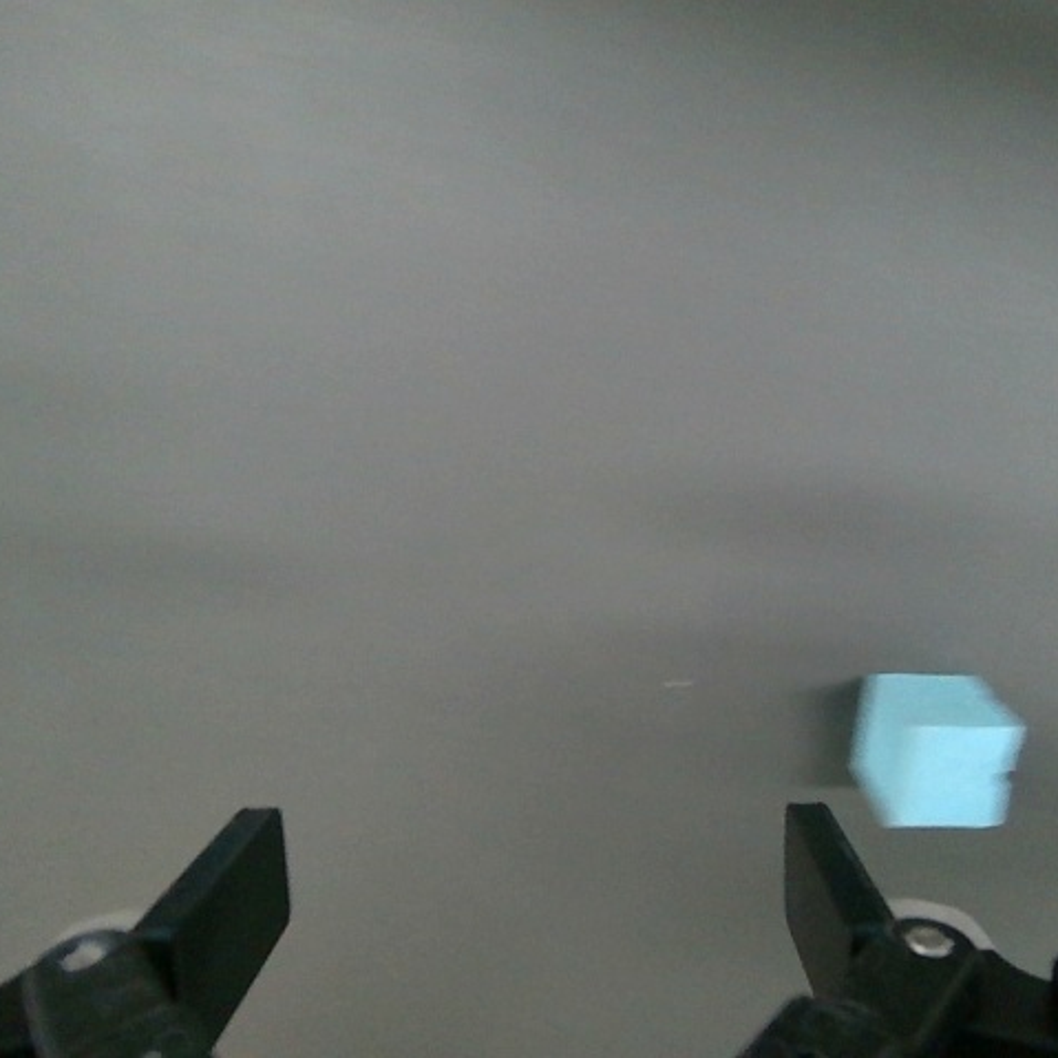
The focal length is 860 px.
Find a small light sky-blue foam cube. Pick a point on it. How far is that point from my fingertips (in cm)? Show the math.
Where the fingertips would meet: pixel (538, 861), depth ≈ 16.4 cm
Small light sky-blue foam cube: pixel (935, 747), depth ≈ 43.7 cm
Ahead = object depth − fingertip depth = 43.7 − 16.4 = 27.3 cm
Right of the fingertips ≈ 18.6 cm
Down from the fingertips ≈ 4.6 cm
Distance = √(ahead² + right² + down²) = √(27.3² + 18.6² + 4.6²) = 33.4 cm
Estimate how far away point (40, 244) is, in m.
0.416
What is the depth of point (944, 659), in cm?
49.2
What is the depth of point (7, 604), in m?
0.470
